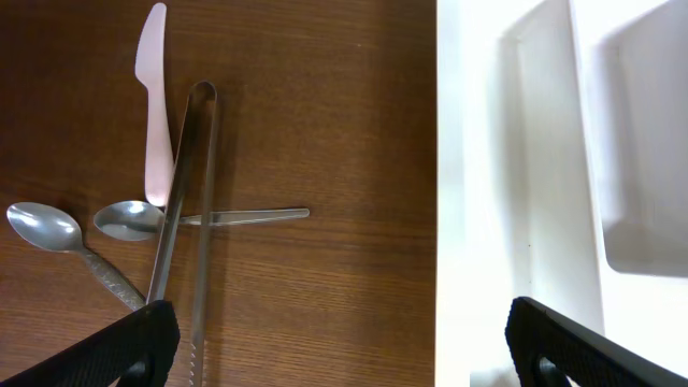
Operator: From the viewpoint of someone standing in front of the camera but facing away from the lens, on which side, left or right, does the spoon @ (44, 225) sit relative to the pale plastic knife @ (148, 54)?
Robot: left
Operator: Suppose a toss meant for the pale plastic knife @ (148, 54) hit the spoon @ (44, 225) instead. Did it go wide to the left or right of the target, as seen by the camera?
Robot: left
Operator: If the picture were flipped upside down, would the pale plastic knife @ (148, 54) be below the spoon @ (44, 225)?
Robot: yes
